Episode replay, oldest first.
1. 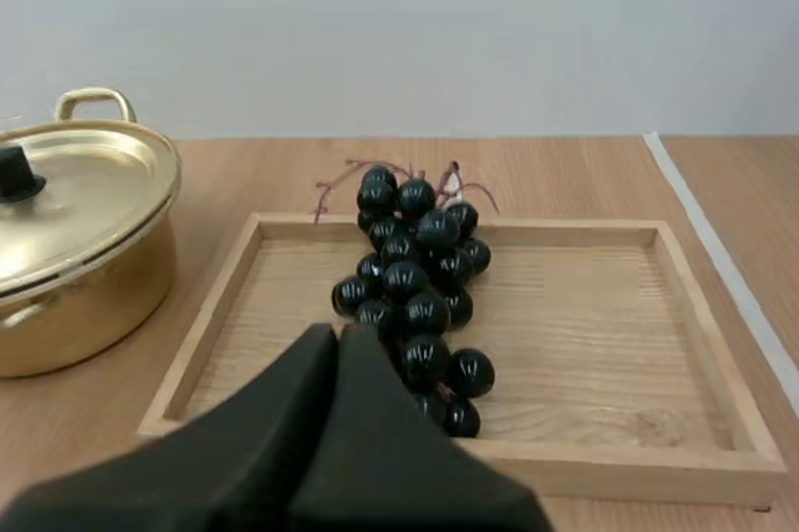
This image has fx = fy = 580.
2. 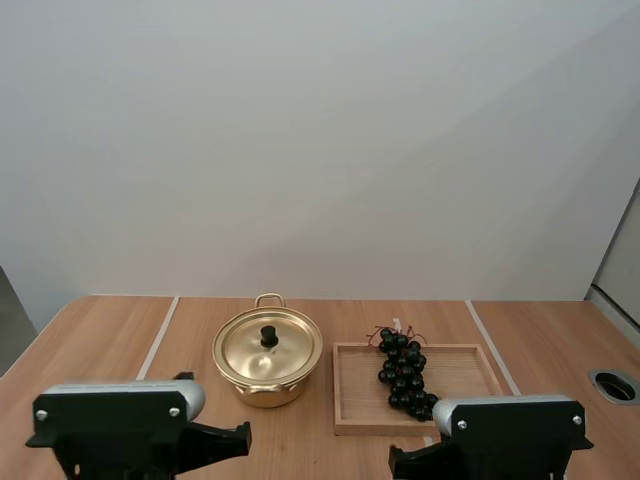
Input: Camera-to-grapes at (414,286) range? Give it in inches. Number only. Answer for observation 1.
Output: 10.4
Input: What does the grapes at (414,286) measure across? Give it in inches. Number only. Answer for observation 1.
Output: 0.8
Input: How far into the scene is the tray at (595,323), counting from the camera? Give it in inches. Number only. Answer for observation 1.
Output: 11.9
